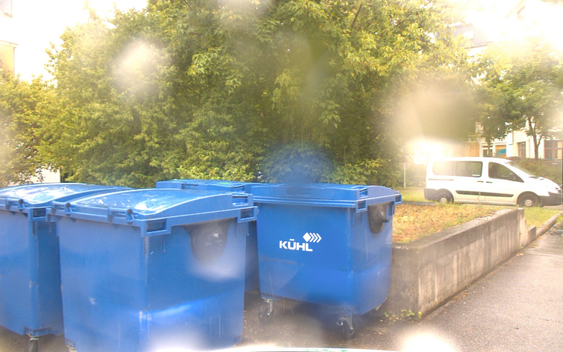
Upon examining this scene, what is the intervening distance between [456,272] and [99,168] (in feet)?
21.7

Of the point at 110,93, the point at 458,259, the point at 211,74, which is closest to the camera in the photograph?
the point at 458,259

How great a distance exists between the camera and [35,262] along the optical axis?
355 centimetres

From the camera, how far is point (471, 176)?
1787cm

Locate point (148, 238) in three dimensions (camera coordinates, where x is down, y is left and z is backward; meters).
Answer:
(0.36, 0.80, -2.74)

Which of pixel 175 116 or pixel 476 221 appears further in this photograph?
pixel 175 116

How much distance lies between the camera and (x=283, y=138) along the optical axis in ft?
31.6

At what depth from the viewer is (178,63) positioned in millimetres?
9151

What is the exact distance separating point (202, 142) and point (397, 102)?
4037 millimetres

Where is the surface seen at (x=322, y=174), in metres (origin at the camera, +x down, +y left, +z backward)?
(0.02, -0.67, -8.81)

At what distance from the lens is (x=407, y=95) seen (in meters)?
9.72

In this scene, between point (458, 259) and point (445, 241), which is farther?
point (458, 259)

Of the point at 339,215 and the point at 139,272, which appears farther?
the point at 339,215

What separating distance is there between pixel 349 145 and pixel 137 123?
4788mm

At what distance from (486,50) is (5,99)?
11.2m

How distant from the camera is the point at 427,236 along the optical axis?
5469mm

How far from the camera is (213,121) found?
8454 mm

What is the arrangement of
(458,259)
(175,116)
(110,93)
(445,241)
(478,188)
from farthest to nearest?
(478,188)
(175,116)
(110,93)
(458,259)
(445,241)

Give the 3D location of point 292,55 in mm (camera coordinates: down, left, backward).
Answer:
(-2105, -112, -8899)

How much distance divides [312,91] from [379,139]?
8.82 ft

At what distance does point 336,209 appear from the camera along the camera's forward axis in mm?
4088

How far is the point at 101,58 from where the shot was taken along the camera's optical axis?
29.7 ft

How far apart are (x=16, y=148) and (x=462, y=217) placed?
1068cm
